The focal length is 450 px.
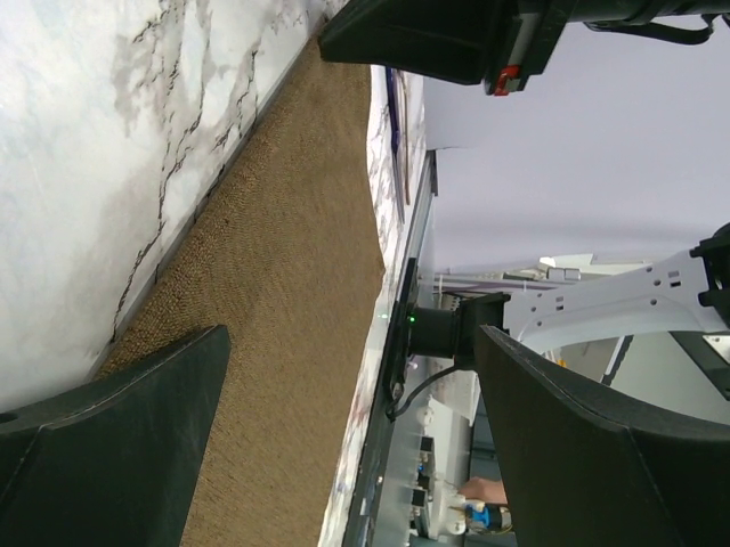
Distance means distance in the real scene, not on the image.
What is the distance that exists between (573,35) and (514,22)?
0.46 meters

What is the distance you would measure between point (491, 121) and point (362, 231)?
41.9 cm

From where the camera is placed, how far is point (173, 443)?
109mm

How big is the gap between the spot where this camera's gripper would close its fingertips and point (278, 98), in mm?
112

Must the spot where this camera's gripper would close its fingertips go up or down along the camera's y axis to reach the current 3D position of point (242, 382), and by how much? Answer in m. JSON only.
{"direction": "down", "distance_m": 0.023}

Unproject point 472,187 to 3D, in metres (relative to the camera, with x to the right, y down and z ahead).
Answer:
(0.181, -0.158, 0.770)

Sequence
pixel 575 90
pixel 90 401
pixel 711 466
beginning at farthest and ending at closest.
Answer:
pixel 575 90
pixel 90 401
pixel 711 466

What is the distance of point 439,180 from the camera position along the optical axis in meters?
0.77

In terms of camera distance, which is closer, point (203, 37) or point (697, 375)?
point (203, 37)

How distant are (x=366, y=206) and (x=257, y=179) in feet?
0.57

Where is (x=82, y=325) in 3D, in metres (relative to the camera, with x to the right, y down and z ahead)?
(-0.069, 0.011, 0.107)

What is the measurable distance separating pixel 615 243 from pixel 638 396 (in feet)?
0.95

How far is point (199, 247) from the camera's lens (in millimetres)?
145

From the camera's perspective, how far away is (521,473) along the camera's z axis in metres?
0.11

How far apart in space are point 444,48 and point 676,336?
3.097 feet

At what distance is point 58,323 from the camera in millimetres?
101

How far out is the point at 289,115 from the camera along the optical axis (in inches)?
7.79

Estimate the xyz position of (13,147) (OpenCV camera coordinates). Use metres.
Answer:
(-0.070, -0.026, 0.088)

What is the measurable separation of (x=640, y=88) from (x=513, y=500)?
0.65 meters

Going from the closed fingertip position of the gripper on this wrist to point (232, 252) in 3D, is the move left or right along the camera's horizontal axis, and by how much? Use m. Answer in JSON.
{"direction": "left", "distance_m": 0.044}

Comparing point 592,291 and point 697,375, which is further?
point 697,375

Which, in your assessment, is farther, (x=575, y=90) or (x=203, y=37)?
(x=575, y=90)

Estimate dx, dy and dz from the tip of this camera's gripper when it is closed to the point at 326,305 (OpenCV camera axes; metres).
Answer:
(-0.019, -0.002, 0.126)

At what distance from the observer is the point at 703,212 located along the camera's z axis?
2.487ft

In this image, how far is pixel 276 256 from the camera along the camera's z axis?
20.1 centimetres

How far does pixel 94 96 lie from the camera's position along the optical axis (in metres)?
0.10

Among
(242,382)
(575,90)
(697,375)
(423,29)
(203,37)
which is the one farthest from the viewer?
(697,375)
